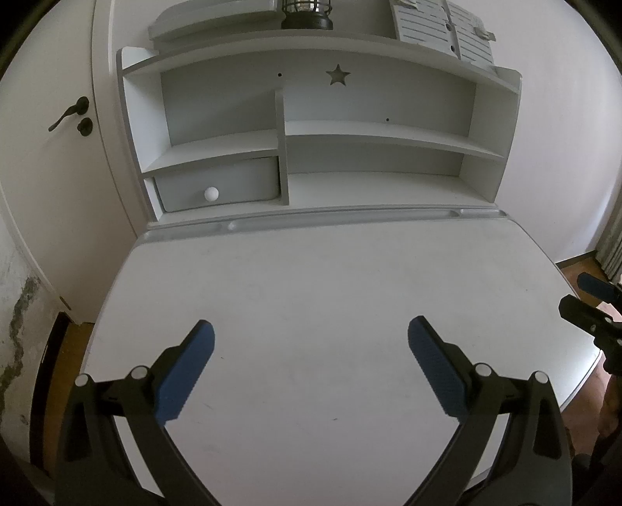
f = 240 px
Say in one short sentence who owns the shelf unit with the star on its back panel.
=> The photo doesn't show who owns it, so I can't tell.
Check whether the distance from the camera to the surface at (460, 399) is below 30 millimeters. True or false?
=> false
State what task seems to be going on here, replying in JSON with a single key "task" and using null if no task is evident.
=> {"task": null}
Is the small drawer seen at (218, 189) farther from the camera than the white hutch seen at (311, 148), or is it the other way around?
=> the white hutch
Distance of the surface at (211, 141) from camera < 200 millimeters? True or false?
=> false
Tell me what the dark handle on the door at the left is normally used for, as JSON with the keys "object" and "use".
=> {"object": "door handle", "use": "opening and closing the door"}
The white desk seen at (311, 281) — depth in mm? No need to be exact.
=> 279 millimeters
